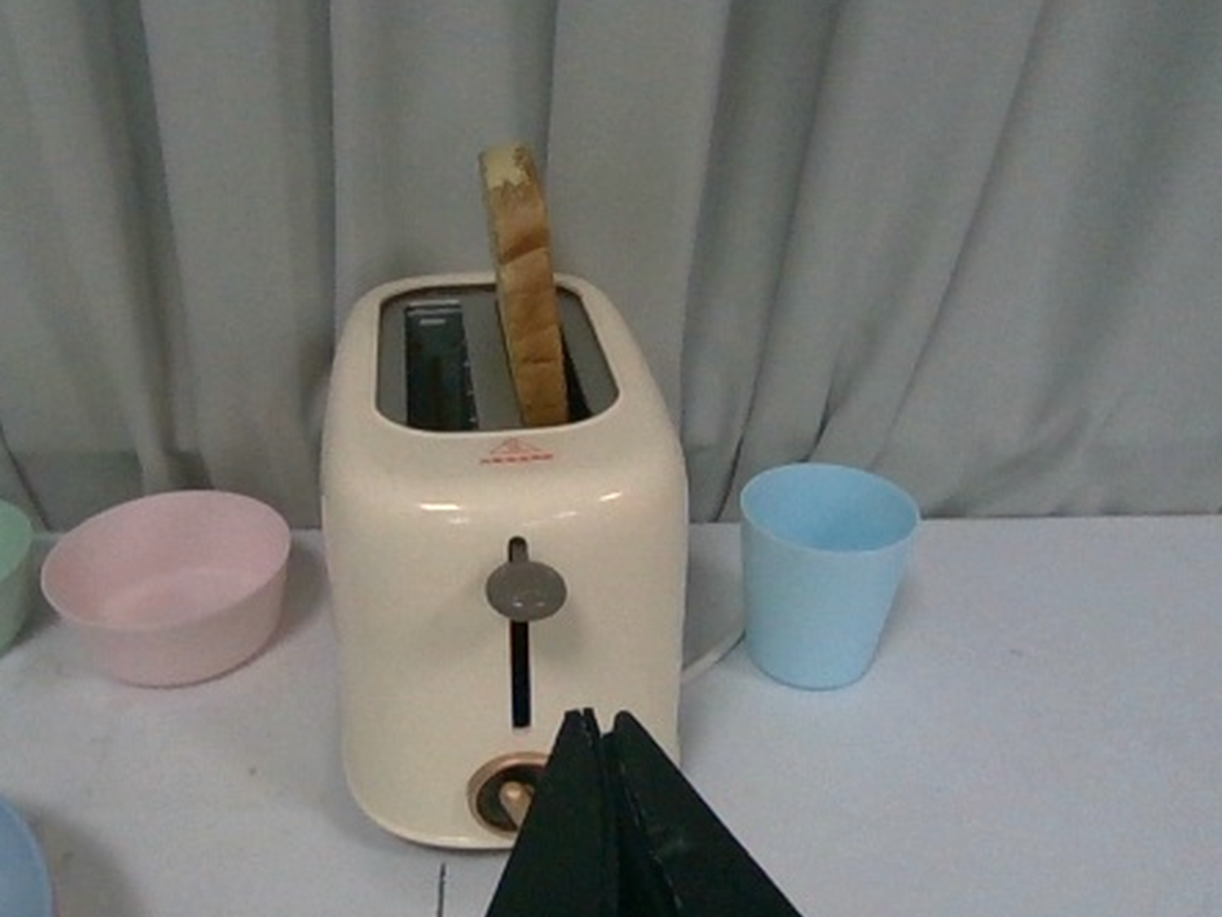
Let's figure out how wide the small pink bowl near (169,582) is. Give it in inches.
4 in

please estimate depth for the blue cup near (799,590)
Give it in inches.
18 in

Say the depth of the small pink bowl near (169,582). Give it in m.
0.56 m

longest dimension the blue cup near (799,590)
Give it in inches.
4 in

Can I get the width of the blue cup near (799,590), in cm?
6 cm

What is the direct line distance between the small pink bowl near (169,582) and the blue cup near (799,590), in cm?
31 cm

